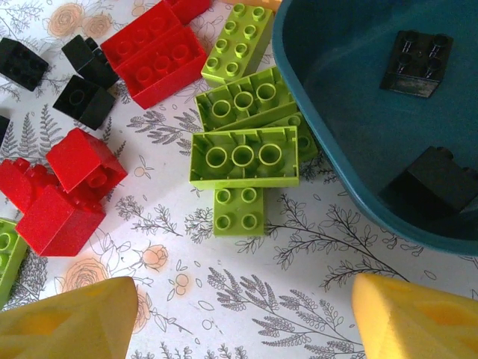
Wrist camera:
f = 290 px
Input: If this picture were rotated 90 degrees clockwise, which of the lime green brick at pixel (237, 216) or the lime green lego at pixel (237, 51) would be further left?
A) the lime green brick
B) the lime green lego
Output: A)
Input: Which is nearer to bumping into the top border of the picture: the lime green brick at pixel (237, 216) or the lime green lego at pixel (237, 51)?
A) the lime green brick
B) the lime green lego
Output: B)
